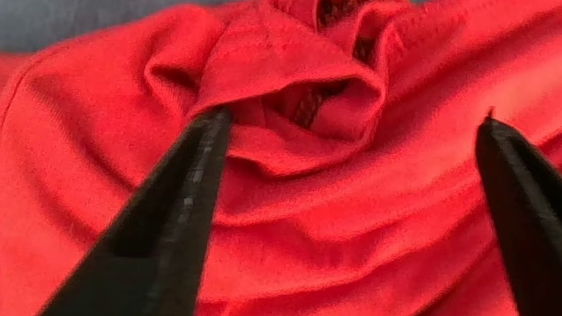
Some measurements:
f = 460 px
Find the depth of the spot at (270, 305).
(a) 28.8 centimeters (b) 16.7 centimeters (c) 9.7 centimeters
(b) 16.7 centimeters

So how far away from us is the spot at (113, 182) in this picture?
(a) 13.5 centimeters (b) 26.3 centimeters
(a) 13.5 centimeters

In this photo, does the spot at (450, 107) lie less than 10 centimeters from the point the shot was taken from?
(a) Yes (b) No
(b) No

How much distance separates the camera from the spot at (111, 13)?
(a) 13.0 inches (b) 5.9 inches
(b) 5.9 inches

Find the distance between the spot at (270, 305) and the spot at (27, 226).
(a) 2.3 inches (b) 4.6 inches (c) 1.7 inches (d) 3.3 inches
(d) 3.3 inches

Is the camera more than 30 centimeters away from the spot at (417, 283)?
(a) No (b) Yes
(a) No

